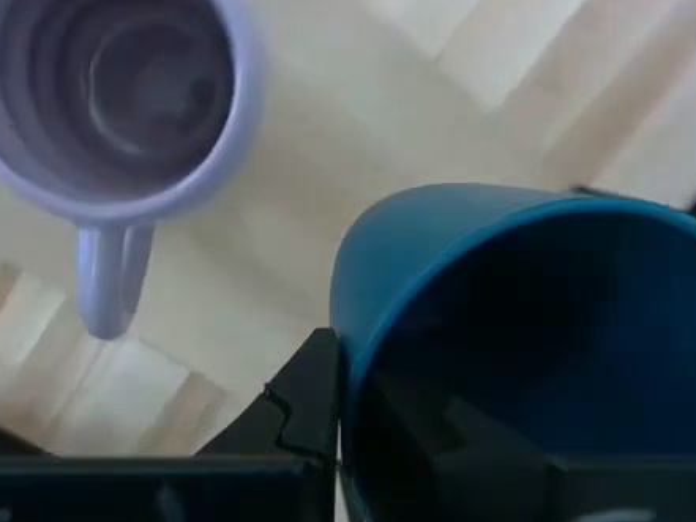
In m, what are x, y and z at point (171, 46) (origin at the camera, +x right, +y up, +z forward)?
(-0.081, 0.099, 0.227)

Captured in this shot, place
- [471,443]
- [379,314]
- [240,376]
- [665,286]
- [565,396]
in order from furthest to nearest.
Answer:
[240,376]
[565,396]
[665,286]
[379,314]
[471,443]

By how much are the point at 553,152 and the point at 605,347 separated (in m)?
0.26

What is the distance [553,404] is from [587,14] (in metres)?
0.30

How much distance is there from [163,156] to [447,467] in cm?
22.1

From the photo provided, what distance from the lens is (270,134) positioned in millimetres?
266

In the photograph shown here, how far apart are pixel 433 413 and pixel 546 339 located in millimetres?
96

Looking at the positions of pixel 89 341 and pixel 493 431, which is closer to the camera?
pixel 493 431

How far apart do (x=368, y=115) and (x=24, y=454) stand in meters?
0.30

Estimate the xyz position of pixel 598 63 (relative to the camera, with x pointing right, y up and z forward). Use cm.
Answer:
(16.7, 13.3, 36.1)

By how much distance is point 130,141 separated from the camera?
234 mm

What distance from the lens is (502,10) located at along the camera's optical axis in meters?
0.33

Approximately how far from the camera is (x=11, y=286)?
0.926ft

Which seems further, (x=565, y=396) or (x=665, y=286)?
(x=565, y=396)

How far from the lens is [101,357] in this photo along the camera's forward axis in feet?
1.01

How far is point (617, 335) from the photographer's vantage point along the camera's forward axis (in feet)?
0.45

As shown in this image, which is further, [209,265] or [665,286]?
[209,265]

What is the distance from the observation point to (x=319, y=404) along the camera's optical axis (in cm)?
7.1

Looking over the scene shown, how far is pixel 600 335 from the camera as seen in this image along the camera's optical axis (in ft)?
0.46

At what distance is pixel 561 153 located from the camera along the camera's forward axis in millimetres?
370

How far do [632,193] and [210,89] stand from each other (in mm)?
314

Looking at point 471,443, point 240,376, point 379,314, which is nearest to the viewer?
point 471,443

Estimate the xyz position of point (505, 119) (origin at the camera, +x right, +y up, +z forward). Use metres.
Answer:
(0.104, 0.094, 0.351)
